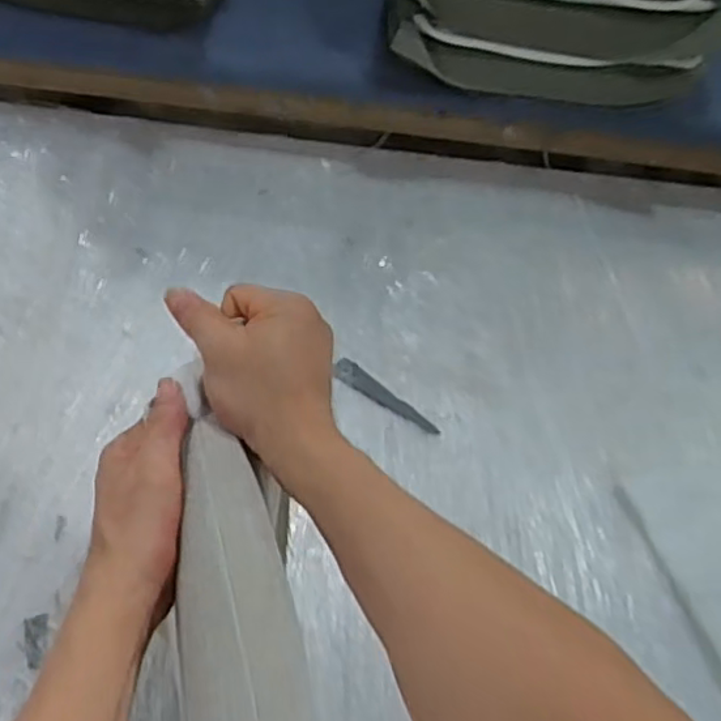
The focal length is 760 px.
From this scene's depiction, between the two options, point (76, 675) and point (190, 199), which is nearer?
point (76, 675)

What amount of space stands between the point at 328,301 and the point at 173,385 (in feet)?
2.017

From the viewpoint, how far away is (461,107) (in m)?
1.250

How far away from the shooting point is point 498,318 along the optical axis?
1.093 metres

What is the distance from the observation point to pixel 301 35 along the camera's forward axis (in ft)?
4.621

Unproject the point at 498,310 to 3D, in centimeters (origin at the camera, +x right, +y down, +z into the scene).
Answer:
(18.0, -7.3, 110.4)

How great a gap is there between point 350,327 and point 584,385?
307 millimetres

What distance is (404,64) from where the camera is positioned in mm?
1195

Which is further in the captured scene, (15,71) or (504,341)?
(15,71)

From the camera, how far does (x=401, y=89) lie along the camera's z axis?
1230 millimetres

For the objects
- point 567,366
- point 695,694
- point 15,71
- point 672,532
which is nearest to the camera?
point 695,694

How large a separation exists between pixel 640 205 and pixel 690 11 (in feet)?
0.923

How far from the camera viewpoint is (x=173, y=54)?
46.26 inches

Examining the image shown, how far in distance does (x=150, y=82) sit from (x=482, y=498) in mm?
846

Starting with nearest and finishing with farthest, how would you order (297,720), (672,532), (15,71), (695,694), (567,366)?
1. (297,720)
2. (695,694)
3. (672,532)
4. (567,366)
5. (15,71)

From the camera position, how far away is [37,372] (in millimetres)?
950

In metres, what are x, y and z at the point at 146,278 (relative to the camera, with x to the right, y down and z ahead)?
(-0.310, -0.119, 1.064)

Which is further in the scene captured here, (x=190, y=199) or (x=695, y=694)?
(x=190, y=199)

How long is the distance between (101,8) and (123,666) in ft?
3.573

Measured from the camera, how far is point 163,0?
1.094 metres

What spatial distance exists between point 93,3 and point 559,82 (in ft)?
2.420

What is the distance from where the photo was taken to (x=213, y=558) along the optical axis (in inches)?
15.95

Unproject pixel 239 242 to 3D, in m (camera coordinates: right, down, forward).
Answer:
(-0.187, -0.182, 1.144)
